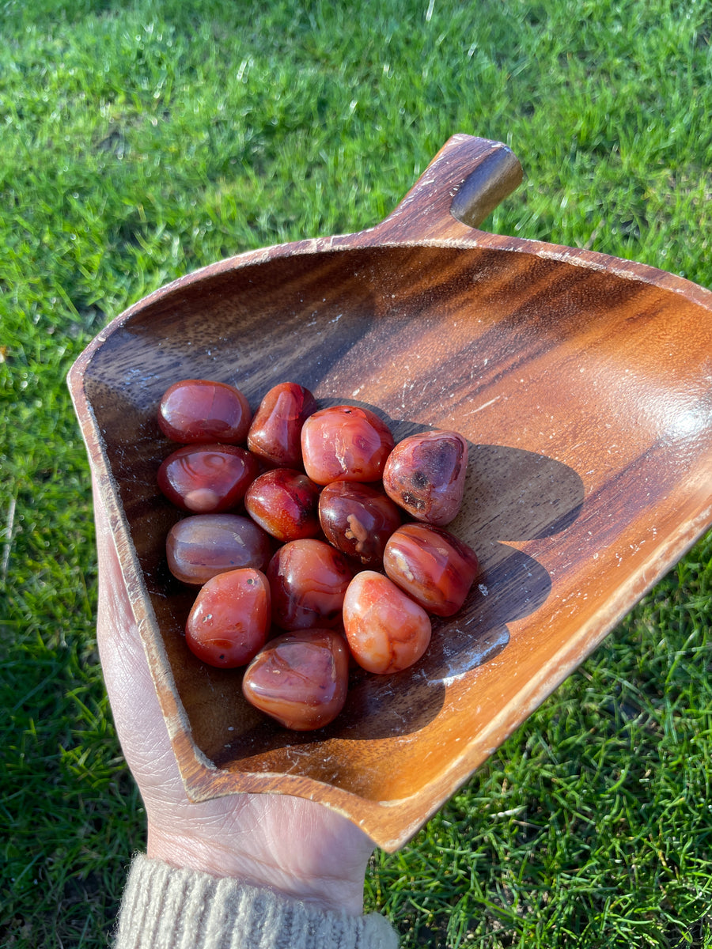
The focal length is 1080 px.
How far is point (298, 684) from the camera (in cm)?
28.0
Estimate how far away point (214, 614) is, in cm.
28.9
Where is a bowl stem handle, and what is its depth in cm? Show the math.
Location: (454, 190)
Edge pixels: (380, 239), (511, 152)
Apparent size = sqrt((511 - 380)^2 + (239 - 152)^2) = 157 px
Physical size: about 4.9 cm
Distance = focal length * physical size / apparent size = 1080 * 4.9 / 157 = 33.7 cm
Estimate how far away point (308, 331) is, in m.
0.347
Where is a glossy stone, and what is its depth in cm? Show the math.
Location: (300, 678)
Edge pixels: (252, 704), (347, 650)
Apparent size = sqrt((347 - 252)^2 + (704 - 650)^2) = 109 px
Physical size: about 2.9 cm
Distance = focal length * physical size / apparent size = 1080 * 2.9 / 109 = 28.7 cm
